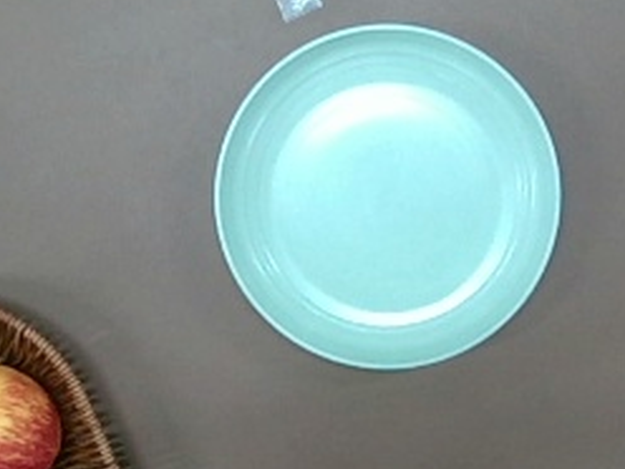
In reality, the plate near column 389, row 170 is twenty centimetres wide.
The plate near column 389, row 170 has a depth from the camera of fifty-eight centimetres.
